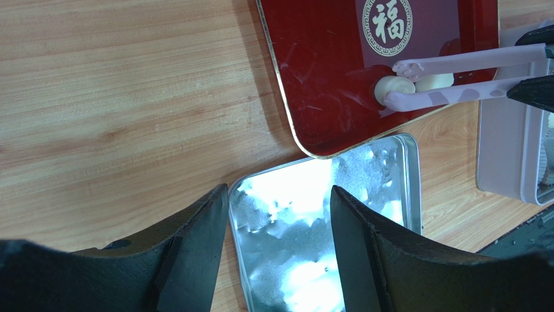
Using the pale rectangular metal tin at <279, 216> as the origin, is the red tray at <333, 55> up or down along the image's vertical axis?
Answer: up
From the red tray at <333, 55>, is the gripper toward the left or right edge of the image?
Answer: left
